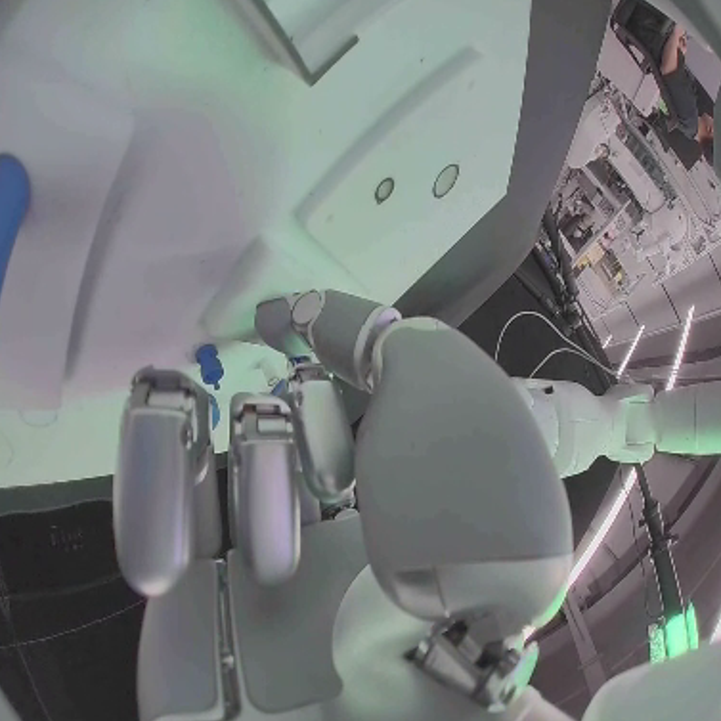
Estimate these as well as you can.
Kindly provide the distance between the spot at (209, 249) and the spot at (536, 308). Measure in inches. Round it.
around 28 in
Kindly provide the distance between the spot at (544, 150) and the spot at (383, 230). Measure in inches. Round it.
around 8 in
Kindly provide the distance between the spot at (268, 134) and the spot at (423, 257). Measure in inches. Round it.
around 6 in
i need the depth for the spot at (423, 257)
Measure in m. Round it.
around 0.21 m
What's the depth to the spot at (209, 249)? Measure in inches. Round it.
around 4 in
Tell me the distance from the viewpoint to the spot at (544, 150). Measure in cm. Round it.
around 20 cm
